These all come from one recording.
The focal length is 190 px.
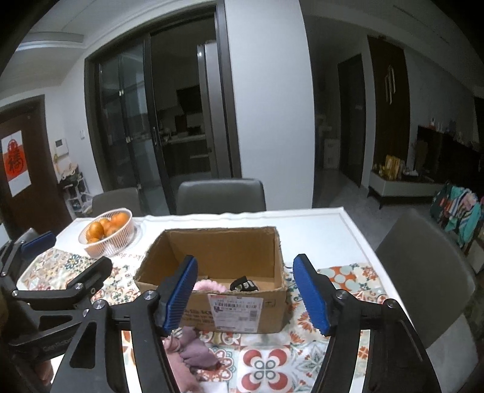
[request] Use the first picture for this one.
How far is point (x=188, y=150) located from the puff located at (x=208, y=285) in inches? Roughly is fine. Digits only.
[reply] 133
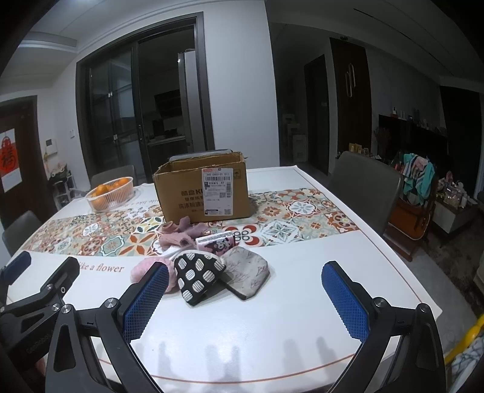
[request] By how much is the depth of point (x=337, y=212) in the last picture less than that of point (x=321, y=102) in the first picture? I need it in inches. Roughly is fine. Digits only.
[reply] 97
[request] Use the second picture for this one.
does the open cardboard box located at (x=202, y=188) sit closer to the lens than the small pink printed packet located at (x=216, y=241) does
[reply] no
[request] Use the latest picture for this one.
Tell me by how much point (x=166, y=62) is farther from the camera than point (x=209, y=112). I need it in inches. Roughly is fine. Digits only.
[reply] 33
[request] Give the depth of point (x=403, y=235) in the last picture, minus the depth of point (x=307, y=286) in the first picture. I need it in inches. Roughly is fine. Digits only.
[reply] 40
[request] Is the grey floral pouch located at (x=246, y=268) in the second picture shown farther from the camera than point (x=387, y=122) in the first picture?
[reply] no
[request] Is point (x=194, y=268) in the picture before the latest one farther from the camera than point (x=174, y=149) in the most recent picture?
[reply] no
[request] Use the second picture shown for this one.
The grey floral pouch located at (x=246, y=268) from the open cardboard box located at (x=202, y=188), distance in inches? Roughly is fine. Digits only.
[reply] 9
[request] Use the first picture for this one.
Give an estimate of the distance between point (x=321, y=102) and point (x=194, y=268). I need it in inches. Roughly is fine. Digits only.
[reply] 150
